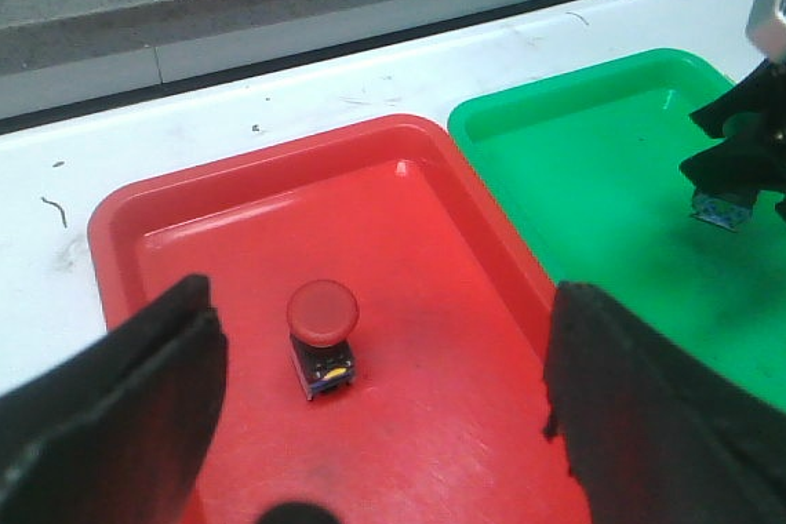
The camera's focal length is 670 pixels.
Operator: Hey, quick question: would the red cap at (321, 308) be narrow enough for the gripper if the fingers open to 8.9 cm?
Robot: yes
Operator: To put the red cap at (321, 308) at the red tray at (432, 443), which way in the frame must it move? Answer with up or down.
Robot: down
